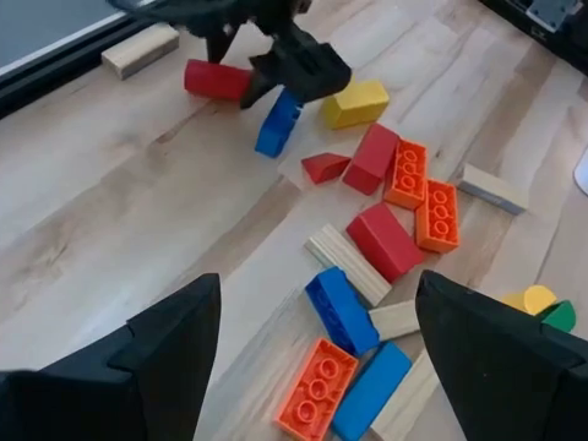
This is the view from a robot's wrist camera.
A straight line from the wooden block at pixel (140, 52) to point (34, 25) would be 13.6 cm long.
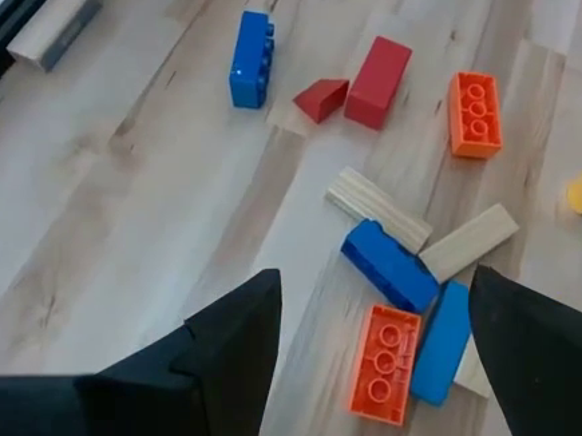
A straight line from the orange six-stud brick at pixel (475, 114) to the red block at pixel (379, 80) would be 8.2 cm long.
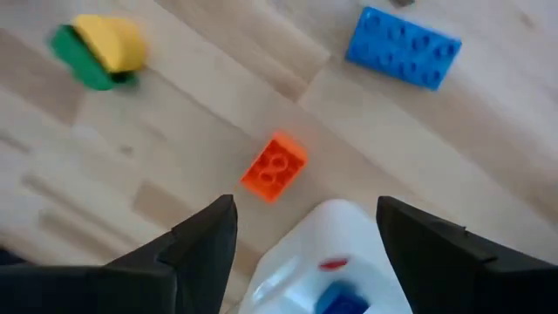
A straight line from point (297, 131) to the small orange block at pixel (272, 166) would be 3.5 cm long.
